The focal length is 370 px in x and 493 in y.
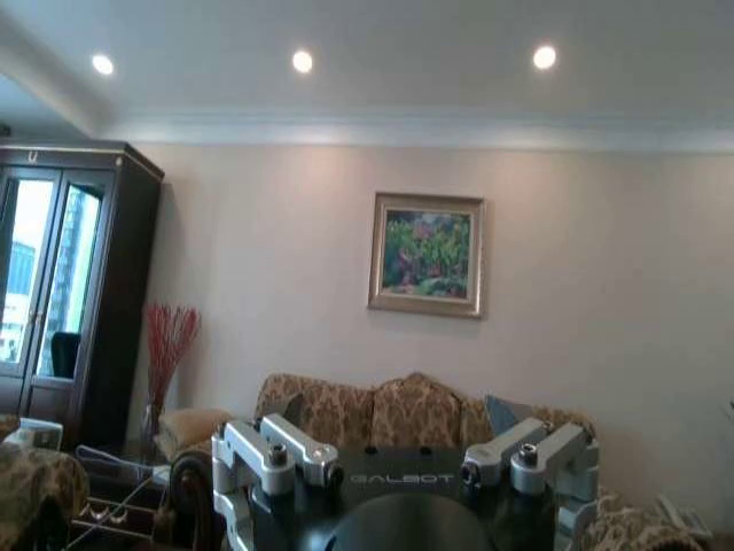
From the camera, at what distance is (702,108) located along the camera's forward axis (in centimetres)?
244.8

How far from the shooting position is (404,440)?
7.180ft

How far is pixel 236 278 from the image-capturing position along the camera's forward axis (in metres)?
2.859

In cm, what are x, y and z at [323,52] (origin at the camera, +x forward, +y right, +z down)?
(242.5, -29.4, -111.8)

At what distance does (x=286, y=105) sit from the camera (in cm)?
292.3

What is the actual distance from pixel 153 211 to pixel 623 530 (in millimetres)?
3362

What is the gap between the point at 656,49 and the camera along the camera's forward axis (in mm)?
2126

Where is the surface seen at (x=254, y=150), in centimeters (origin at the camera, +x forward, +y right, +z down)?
(301.8, -93.2, -79.1)

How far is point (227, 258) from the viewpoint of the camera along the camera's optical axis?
2896 millimetres

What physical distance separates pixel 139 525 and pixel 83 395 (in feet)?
3.294

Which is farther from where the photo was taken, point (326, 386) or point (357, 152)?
point (357, 152)

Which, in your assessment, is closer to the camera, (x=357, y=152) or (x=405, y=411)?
(x=405, y=411)

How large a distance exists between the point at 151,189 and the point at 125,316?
773 millimetres

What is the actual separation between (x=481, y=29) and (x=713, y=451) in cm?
236.0

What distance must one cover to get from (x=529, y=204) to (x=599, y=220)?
46.8cm

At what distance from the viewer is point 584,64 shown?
2262 mm

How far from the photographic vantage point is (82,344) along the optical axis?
2.494 meters

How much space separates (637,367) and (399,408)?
1.546 metres

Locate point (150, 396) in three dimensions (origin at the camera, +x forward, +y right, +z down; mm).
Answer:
(2592, -1524, 603)

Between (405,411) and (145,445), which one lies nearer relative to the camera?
(405,411)

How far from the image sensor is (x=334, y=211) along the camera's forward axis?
2834mm
